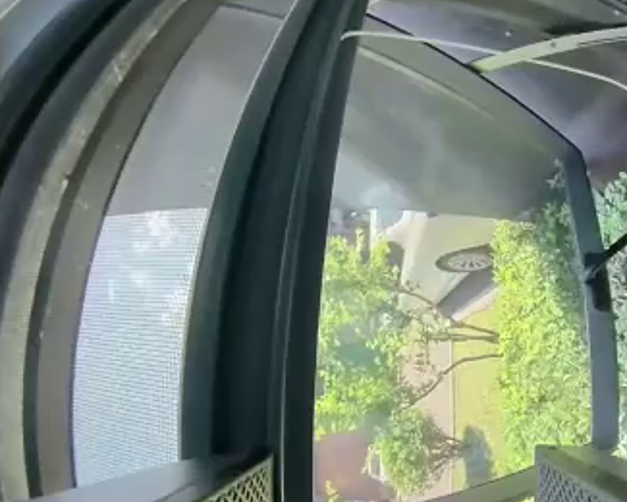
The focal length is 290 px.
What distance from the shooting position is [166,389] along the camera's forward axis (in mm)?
240

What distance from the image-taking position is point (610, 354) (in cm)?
32.0

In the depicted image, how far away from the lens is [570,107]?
44.5 centimetres

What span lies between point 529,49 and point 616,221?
43.8 centimetres

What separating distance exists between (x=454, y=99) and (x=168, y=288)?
18.65 inches

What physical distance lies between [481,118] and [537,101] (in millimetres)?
169

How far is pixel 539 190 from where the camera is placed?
1.527ft

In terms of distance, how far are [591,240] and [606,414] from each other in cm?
35.0

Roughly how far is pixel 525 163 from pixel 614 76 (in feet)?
0.840

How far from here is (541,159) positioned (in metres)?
0.485

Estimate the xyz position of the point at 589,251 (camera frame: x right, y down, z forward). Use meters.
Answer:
(0.525, -0.023, 0.408)

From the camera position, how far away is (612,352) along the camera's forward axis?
318 millimetres

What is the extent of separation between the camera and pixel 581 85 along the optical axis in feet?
1.285

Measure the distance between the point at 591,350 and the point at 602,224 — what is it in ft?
1.102

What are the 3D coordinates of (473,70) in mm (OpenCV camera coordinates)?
(253, -334, 439)

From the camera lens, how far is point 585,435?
0.296 meters

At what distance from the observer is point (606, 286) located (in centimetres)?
36.3

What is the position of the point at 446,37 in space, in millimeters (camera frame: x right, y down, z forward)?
(190, -369, 417)
